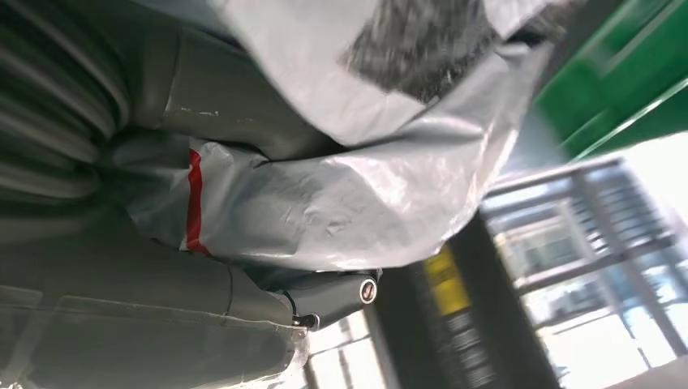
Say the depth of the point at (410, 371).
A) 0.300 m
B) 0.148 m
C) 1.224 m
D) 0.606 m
A)
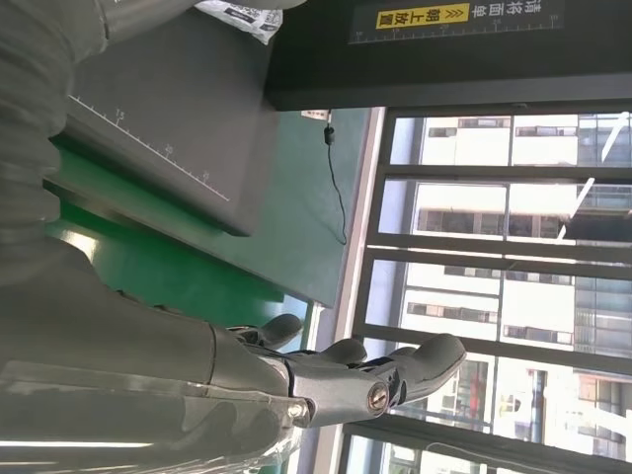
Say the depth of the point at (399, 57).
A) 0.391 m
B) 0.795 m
A)
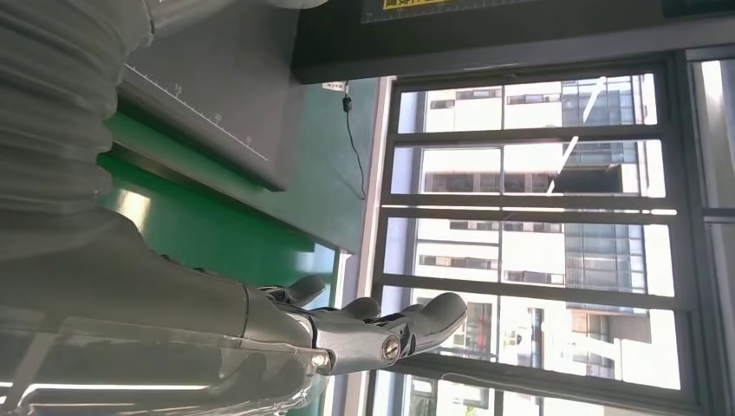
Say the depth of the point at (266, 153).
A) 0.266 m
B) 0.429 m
B)
